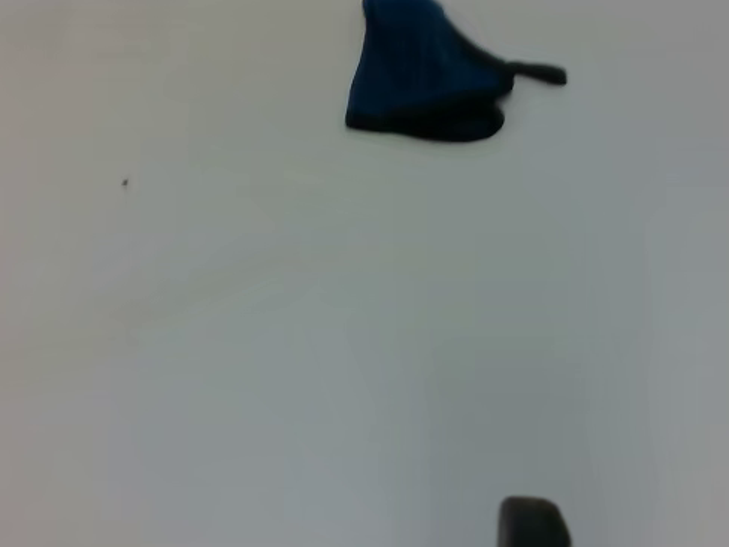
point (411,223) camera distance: 575 millimeters
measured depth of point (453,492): 485 millimeters
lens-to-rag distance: 630 millimeters
